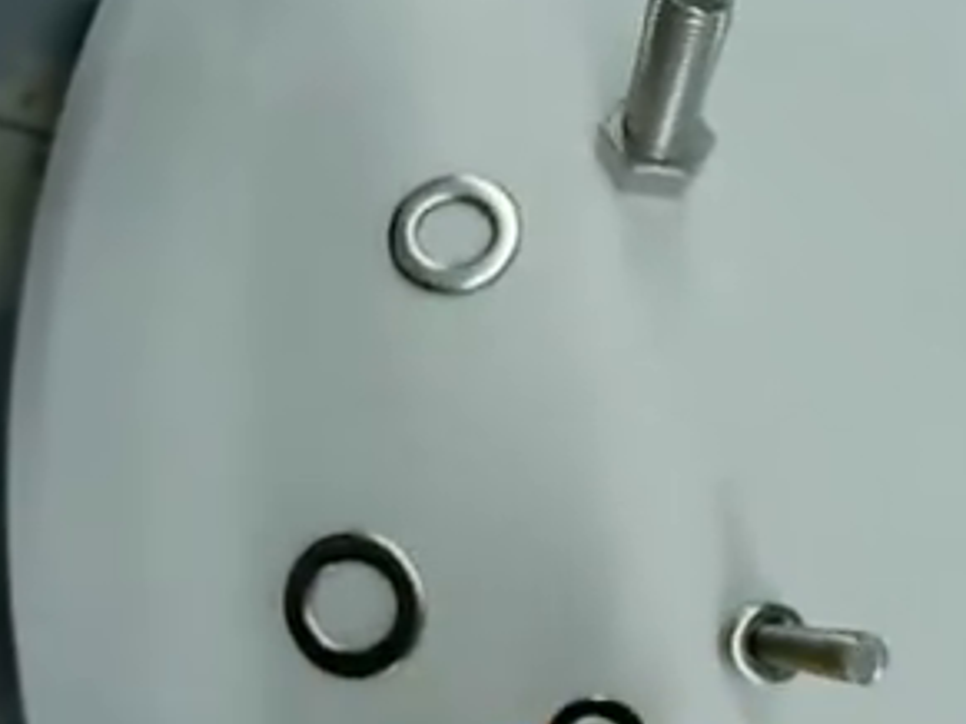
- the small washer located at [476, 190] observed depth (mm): 185
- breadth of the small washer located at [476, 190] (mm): 35
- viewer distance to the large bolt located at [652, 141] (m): 0.173
